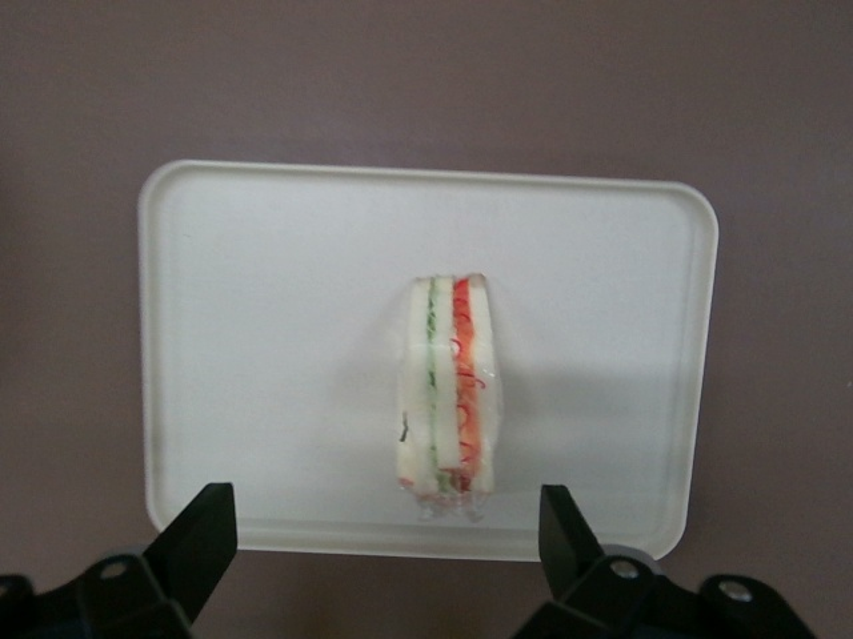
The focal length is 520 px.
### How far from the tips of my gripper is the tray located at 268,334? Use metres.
Around 0.218 metres to the tray located at 268,334.

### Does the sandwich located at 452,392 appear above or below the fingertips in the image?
In the image, the sandwich located at 452,392 is above the fingertips.

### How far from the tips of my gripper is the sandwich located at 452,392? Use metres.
Around 0.127 metres to the sandwich located at 452,392.

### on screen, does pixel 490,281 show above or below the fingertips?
Pixel 490,281 appears above the fingertips in the photo.

